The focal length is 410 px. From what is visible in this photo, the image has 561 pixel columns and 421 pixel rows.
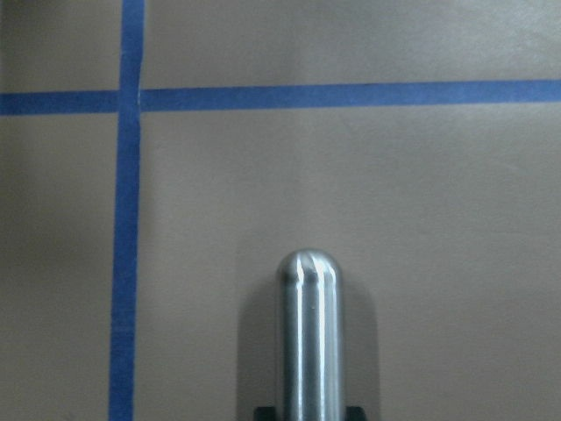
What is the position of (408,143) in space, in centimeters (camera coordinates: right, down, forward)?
(5.3, -2.9, 16.8)

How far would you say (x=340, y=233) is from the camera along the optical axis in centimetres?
16.4

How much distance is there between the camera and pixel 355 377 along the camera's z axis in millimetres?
158

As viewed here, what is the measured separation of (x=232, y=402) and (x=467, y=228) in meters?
0.115

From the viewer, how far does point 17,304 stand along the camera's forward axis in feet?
0.529

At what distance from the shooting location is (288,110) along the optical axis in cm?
17.0

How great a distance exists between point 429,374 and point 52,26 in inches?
8.34

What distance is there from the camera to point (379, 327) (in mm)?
160

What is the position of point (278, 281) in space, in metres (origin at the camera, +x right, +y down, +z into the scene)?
(-0.001, 0.026, 0.154)

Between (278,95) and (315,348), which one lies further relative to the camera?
(278,95)

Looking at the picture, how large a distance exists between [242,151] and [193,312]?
68 millimetres

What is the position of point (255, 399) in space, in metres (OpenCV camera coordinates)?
(-0.010, 0.072, 0.157)

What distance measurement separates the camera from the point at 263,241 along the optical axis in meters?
0.164

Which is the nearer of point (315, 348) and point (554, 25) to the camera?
point (315, 348)

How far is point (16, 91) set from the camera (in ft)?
0.562

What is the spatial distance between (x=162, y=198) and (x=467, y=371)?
0.454ft

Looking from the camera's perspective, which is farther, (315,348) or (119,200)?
(119,200)

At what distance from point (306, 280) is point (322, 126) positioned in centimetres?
6.4

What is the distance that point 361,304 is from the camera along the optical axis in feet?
0.528

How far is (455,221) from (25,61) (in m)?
0.191

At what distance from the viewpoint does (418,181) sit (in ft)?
0.545
